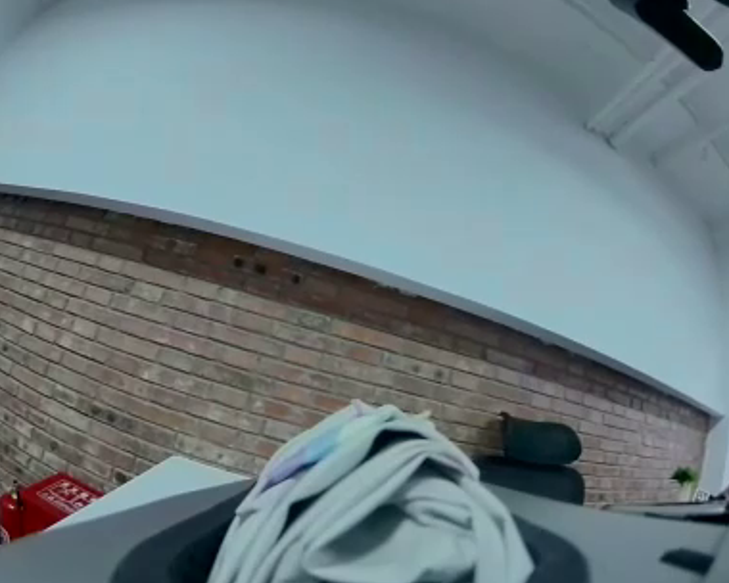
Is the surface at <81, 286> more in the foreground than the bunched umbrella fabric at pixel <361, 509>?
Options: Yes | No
No

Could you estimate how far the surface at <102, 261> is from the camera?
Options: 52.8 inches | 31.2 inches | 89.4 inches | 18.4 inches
31.2 inches

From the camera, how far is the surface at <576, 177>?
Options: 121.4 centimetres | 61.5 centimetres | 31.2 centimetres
121.4 centimetres

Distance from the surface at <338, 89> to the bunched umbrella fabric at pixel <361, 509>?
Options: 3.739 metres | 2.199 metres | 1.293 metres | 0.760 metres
1.293 metres

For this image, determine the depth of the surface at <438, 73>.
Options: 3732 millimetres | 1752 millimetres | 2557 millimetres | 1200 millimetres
1200 millimetres

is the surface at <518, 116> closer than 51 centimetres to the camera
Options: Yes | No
No

